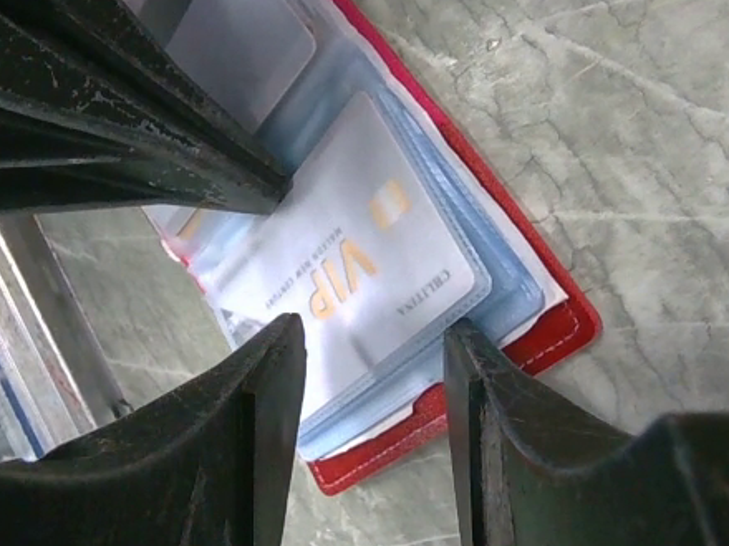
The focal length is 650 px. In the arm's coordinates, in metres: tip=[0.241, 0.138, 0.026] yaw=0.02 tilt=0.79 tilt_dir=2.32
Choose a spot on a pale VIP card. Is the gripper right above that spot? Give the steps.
Pale VIP card: at (358, 253)
Going straight down, the gripper lands at: (399, 313)
Error right in the image: about -0.013 m
Error up in the image: about 0.011 m
Image right, in the arm's axes = (cos(yaw), sin(yaw)) = (cos(0.02), sin(0.02)) = (1.000, 0.020)
Image up, in the arm's axes = (-sin(yaw), cos(yaw)) = (-0.020, 1.000)
Move = error right * image right + error up * image up = -0.013 * (1.000, 0.020) + 0.011 * (-0.020, 1.000) = (-0.013, 0.011) m
New position = tip + move = (0.241, 0.138) + (-0.013, 0.011) = (0.228, 0.149) m
Length of the move = sqrt((-0.013)^2 + 0.011^2) = 0.017 m
Lined up (within 0.02 m)? 0.017 < 0.02, so yes
